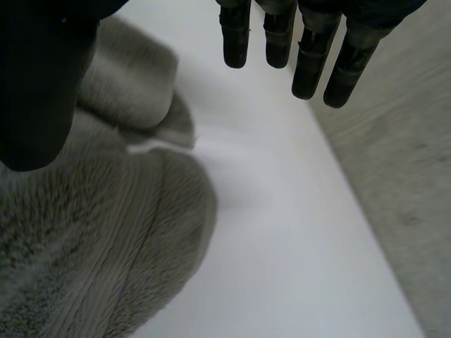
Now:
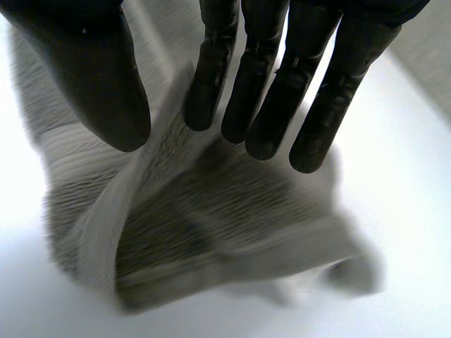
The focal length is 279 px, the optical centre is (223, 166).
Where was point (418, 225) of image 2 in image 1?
out of view
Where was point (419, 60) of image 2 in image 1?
[376, 196]
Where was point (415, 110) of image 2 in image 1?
[366, 249]
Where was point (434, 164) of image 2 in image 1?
[377, 321]
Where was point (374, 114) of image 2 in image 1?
[326, 256]
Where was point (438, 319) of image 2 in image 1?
out of view
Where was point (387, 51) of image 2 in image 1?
[349, 177]
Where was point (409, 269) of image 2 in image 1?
out of view
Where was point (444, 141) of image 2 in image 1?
[389, 290]
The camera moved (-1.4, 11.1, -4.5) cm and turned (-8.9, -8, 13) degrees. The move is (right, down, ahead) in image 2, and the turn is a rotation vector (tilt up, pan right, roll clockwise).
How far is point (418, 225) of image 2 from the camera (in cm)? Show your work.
Match in image 1: out of view, so can't triangulate
Depth by eye: about 37.4 cm
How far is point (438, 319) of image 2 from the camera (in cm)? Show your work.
Match in image 1: out of view, so can't triangulate
Depth by eye: about 32.2 cm
